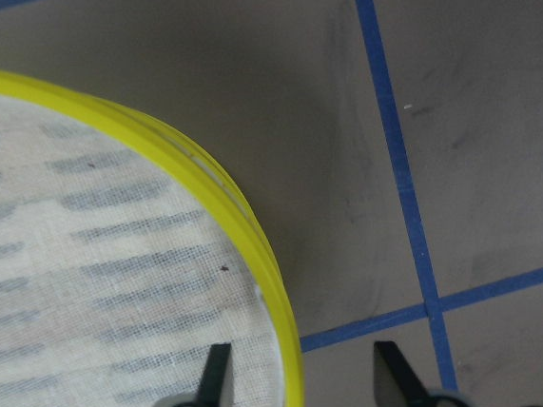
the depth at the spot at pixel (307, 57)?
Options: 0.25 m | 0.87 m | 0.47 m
0.25 m
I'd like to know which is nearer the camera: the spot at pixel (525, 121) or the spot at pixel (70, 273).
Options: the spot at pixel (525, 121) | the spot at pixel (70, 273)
the spot at pixel (70, 273)
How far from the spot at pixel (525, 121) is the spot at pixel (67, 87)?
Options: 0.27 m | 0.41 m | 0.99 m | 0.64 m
0.27 m
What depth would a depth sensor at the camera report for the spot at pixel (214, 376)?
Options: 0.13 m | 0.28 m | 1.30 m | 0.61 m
0.13 m
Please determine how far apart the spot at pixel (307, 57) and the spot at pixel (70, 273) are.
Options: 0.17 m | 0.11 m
0.17 m
